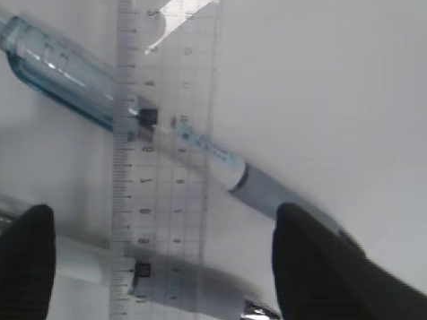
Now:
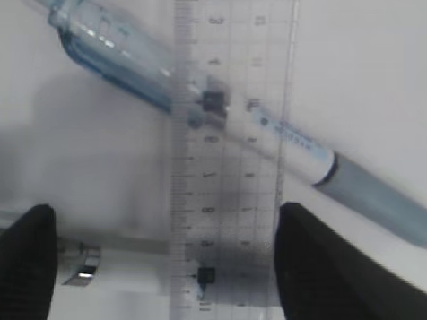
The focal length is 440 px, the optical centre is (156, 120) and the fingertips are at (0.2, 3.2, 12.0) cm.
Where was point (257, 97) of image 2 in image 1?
[186, 114]
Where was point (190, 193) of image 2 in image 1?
[129, 196]
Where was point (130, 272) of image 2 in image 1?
[76, 262]
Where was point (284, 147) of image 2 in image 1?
[208, 158]
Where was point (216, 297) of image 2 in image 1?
[151, 290]
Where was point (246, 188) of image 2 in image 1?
[177, 193]
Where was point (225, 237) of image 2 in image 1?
[159, 236]
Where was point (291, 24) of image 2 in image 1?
[214, 55]
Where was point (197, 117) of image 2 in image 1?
[136, 130]
